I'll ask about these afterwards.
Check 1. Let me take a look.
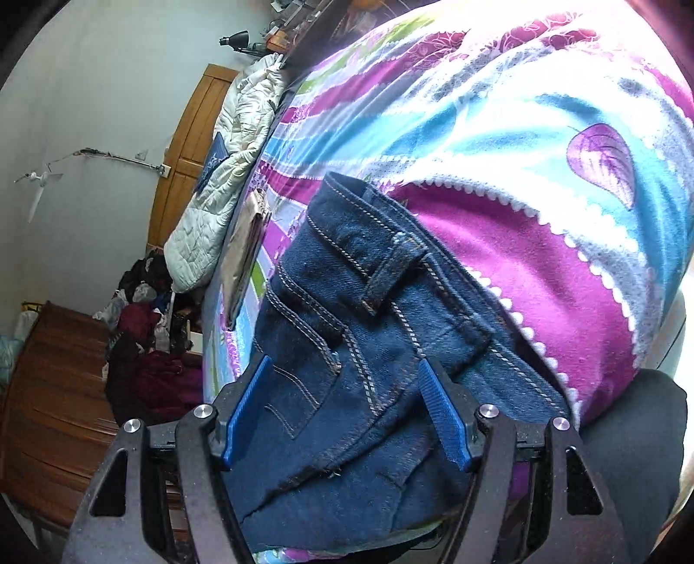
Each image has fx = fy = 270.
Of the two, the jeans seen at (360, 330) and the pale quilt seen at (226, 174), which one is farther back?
the pale quilt
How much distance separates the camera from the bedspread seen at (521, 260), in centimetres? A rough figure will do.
11 cm
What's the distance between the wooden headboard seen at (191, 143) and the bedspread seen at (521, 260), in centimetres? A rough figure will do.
190 cm
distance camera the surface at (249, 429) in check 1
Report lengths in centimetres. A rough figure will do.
8 cm
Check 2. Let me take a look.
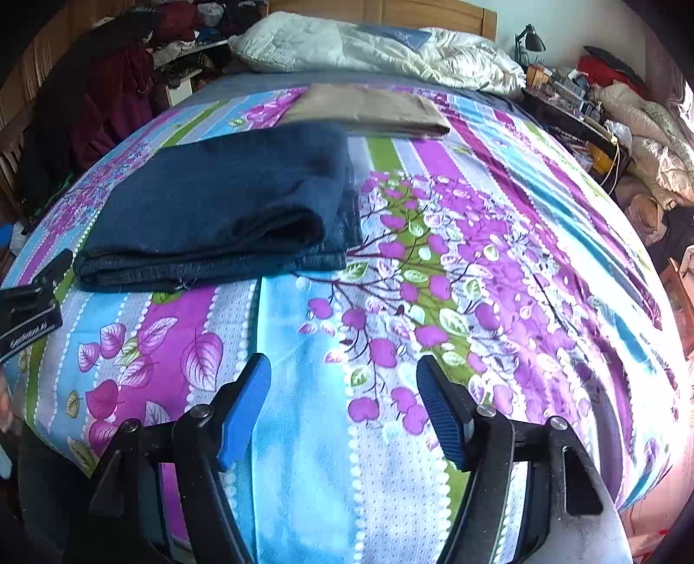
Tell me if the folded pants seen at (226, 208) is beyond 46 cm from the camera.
no
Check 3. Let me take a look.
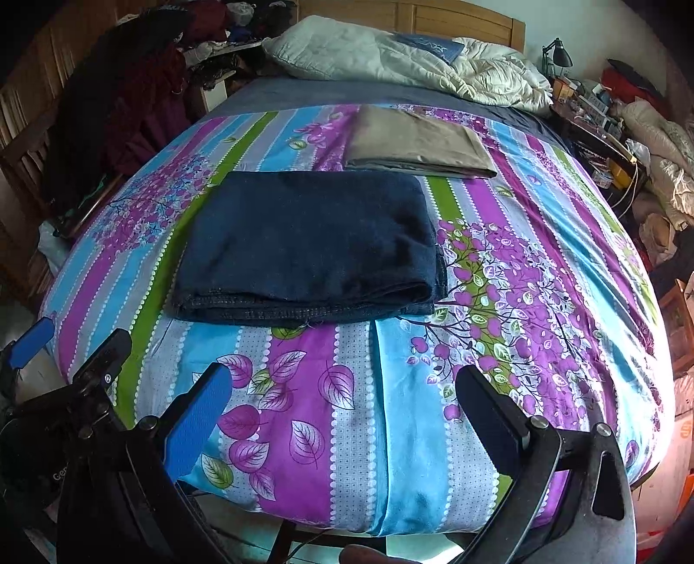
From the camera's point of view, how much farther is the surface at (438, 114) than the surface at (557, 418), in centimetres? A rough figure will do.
43 cm
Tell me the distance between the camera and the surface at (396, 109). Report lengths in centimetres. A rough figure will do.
59 cm
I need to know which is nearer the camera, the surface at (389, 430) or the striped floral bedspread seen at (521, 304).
the surface at (389, 430)
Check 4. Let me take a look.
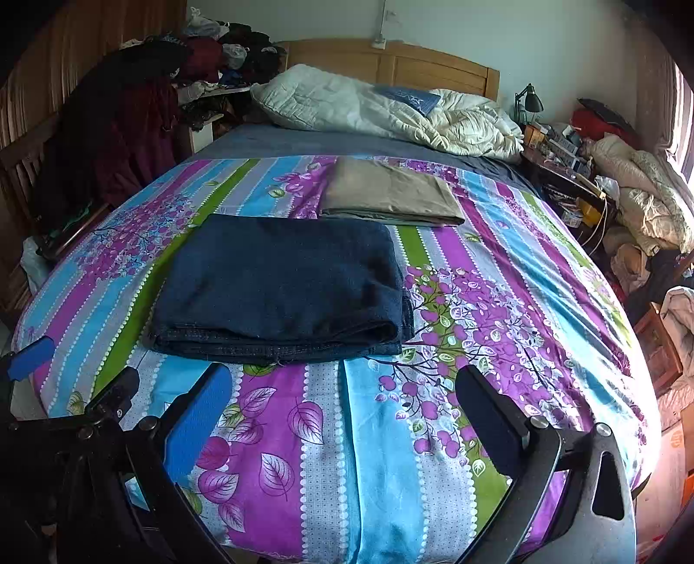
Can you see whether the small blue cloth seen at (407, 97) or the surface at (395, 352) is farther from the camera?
the small blue cloth seen at (407, 97)
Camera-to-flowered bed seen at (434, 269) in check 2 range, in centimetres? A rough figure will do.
23 cm
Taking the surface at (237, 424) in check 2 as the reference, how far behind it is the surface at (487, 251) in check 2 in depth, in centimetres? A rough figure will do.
17 cm
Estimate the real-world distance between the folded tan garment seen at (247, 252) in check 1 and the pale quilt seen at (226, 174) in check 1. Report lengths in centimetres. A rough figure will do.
79 cm
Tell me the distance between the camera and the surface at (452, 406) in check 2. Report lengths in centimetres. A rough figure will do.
8 cm
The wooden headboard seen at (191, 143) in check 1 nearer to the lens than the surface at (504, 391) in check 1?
no
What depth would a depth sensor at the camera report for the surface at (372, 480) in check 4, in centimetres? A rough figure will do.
20 cm
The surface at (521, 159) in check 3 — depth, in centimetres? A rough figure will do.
53 cm
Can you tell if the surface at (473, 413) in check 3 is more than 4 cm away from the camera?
yes
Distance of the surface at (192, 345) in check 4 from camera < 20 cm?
no
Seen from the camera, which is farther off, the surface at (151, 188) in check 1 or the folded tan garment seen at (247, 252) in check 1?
the surface at (151, 188) in check 1
